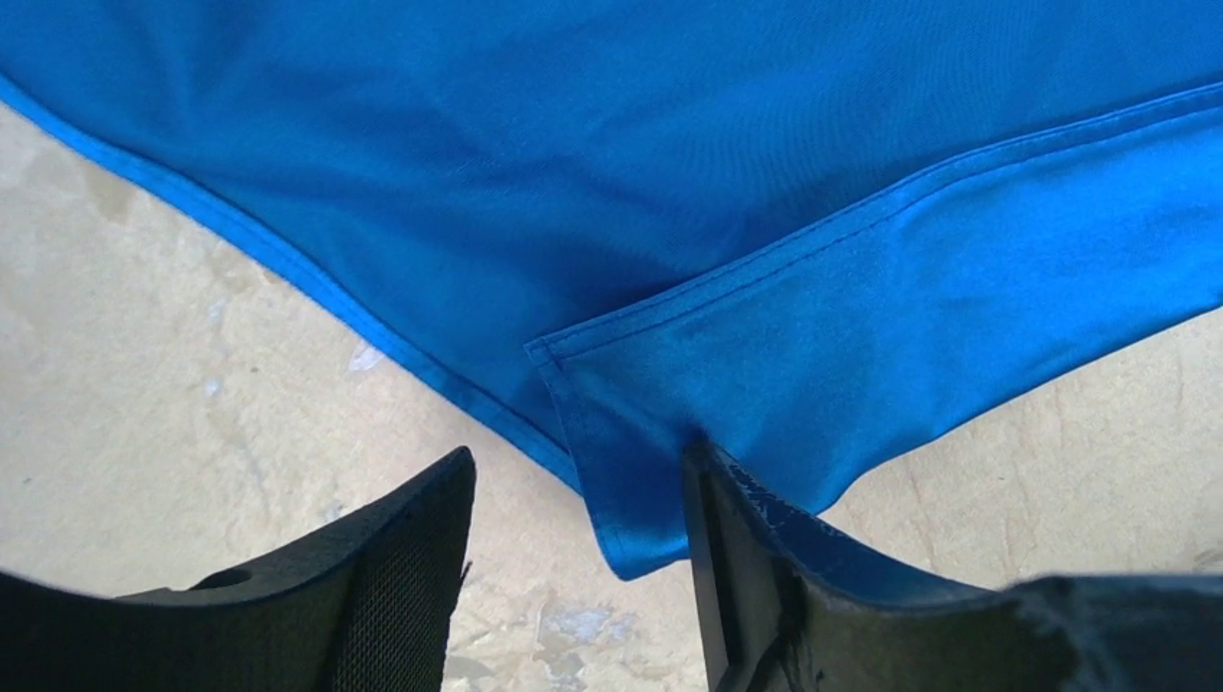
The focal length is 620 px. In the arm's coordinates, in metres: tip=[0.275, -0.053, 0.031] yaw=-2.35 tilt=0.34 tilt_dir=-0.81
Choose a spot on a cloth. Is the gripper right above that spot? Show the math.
Cloth: pixel (766, 224)
Where the gripper would land: (589, 427)
Gap right in the image ≈ 0.041 m
Gap up in the image ≈ 0.051 m
Image right, in the arm's axes = (cos(yaw), sin(yaw)) = (cos(-2.35), sin(-2.35)) = (-0.703, -0.711)
Image up, in the arm's axes = (-sin(yaw), cos(yaw)) = (0.711, -0.703)
Move = gap right × image right + gap up × image up = 0.041 × (-0.703, -0.711) + 0.051 × (0.711, -0.703) = (0.007, -0.065) m
Target = tip + move = (0.275, -0.053) + (0.007, -0.065) = (0.282, -0.118) m
Length of the move = √(0.007² + (-0.065)²) = 0.065 m
Lined up (within 0.02 m)? 0.065 ≥ 0.02, so no
